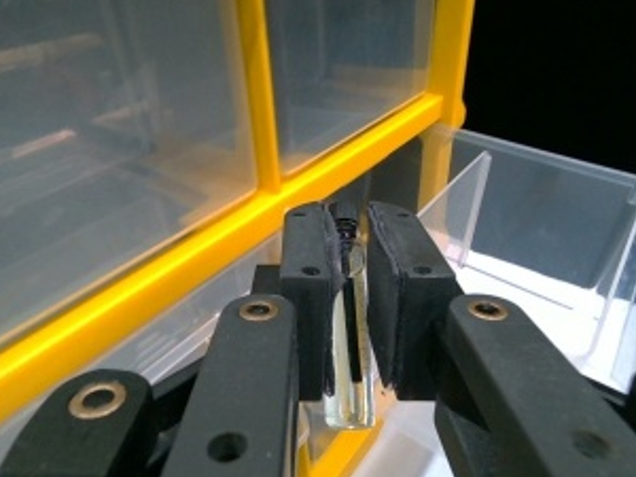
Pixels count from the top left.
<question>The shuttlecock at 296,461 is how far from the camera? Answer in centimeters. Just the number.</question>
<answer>not in this picture</answer>
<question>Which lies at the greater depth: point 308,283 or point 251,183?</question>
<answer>point 251,183</answer>
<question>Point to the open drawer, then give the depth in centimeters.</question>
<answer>545,232, 22.9 cm</answer>
